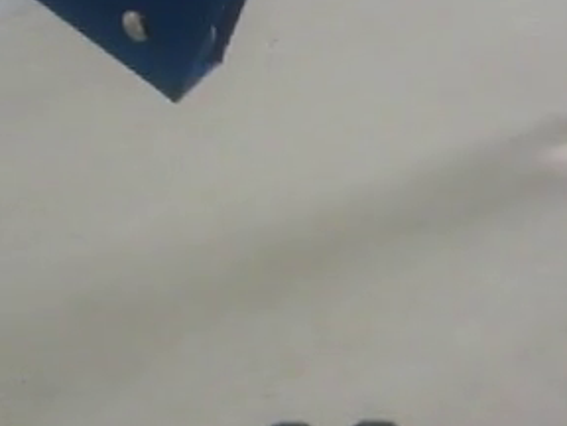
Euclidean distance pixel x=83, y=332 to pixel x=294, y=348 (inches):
4.1
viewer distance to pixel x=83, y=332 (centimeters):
48.0
